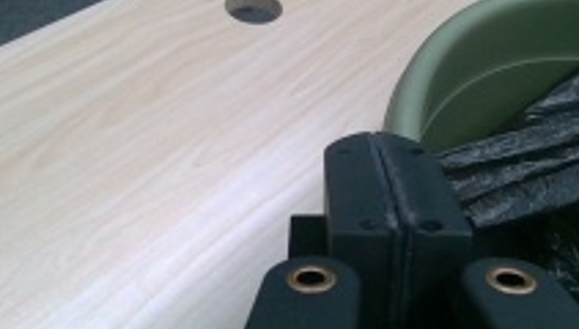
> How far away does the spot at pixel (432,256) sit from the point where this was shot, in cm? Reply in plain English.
The distance from the camera to the spot at pixel (432,256) is 8.0 centimetres.
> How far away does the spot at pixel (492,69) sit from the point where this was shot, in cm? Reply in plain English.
The distance from the camera to the spot at pixel (492,69) is 22.3 centimetres.
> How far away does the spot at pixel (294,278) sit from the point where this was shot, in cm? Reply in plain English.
The distance from the camera to the spot at pixel (294,278) is 7.4 centimetres.
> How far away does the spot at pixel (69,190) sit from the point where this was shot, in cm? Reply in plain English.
The distance from the camera to the spot at pixel (69,190) is 37.2 centimetres.
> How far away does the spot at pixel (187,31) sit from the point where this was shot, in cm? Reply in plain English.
The distance from the camera to the spot at pixel (187,31) is 48.3 centimetres.
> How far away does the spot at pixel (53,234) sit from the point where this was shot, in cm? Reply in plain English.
The distance from the camera to the spot at pixel (53,234) is 35.1 centimetres.
